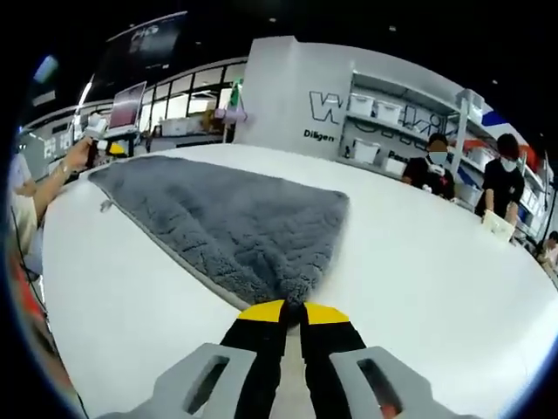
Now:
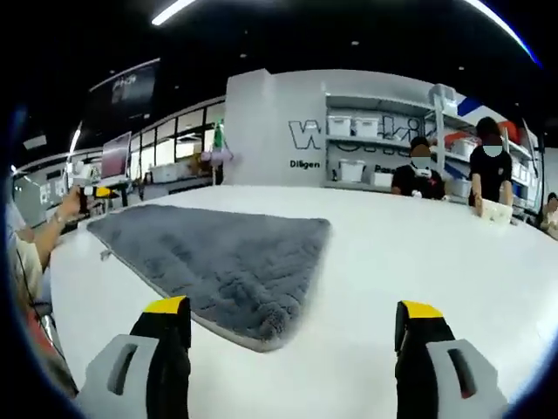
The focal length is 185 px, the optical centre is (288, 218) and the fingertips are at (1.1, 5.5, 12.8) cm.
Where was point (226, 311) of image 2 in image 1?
[248, 281]
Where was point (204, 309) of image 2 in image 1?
[222, 275]
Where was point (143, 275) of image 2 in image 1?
[148, 229]
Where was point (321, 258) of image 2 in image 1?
[342, 231]
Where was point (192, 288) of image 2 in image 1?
[205, 248]
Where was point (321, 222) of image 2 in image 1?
[339, 195]
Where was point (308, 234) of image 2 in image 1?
[328, 205]
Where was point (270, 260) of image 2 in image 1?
[290, 227]
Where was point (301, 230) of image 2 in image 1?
[320, 199]
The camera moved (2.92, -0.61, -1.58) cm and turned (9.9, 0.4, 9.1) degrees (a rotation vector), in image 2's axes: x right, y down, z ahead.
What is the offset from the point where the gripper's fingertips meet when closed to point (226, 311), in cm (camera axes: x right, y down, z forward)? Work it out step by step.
In image 1: (248, 281)
Lens distortion: too large to triangulate
Estimated depth ~ 14.1 cm
Right of the camera ~ -5.4 cm
Down from the camera ~ 8.2 cm
From the fingertips = (right, down, depth) - fingertips = (-5.4, 8.2, 14.1) - (1.1, 5.5, 12.8) = (-6.5, 2.7, 1.3) cm
Between the fingers? no
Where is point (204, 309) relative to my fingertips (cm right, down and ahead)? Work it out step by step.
In image 1: (222, 275)
Lens distortion: too large to triangulate
Estimated depth ~ 13.9 cm
Right of the camera ~ -7.6 cm
Down from the camera ~ 8.2 cm
From the fingertips = (right, down, depth) - fingertips = (-7.6, 8.2, 13.9) - (1.1, 5.5, 12.8) = (-8.7, 2.7, 1.1) cm
Between the fingers? no
